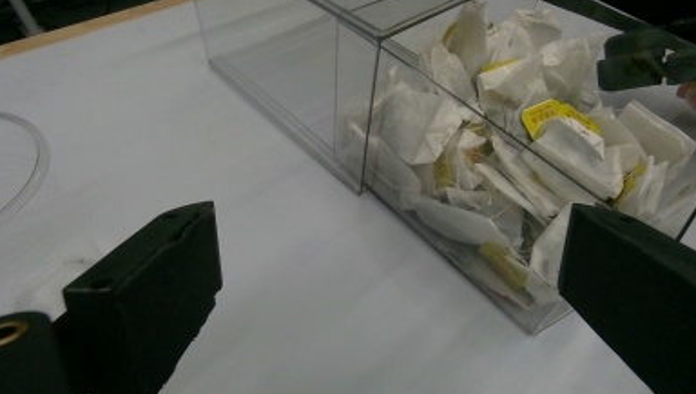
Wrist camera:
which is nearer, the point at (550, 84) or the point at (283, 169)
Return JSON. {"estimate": "point at (550, 84)"}
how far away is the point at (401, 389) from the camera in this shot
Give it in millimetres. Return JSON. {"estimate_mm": 188}
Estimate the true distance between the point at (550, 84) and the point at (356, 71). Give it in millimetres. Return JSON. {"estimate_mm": 119}
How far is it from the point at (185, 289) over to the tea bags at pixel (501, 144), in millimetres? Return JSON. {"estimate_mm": 177}
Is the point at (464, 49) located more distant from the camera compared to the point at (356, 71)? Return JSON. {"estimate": true}
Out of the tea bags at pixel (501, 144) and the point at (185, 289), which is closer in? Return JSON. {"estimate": "point at (185, 289)"}
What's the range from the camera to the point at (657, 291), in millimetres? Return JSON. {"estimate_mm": 68}
